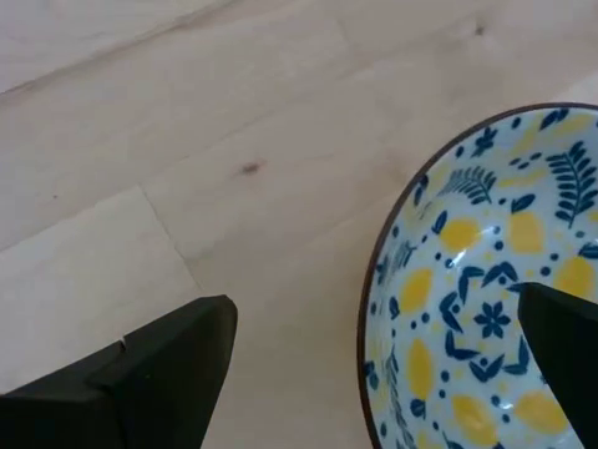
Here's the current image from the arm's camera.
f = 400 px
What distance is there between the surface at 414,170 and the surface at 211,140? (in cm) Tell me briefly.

I get 8.0 cm.

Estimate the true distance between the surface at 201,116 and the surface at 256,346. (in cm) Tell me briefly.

Somewhere around 8.7 cm.

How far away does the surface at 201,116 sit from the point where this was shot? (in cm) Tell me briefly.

15.6 cm.

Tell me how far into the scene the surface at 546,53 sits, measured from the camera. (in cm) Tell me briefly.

Estimated at 17.6 cm.

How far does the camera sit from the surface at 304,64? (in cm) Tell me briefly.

Approximately 16.3 cm.

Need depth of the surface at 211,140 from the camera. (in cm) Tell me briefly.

It's 15.5 cm away.

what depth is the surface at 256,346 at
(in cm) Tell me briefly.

It's 14.5 cm away.

